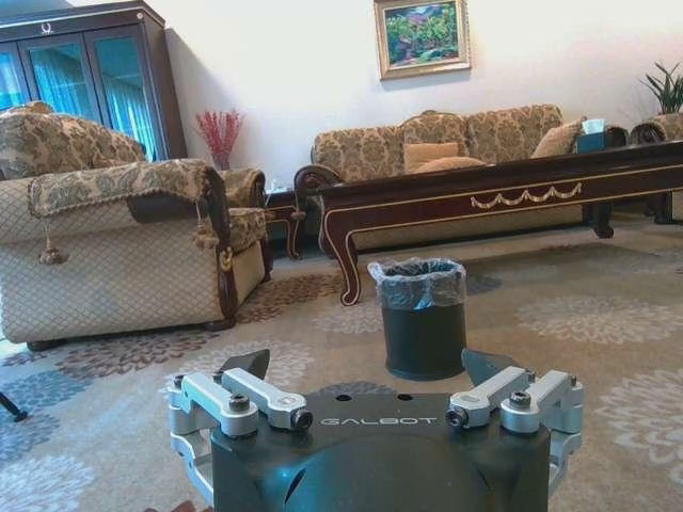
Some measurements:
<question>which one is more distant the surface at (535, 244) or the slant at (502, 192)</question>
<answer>The surface at (535, 244) lies farther out.</answer>
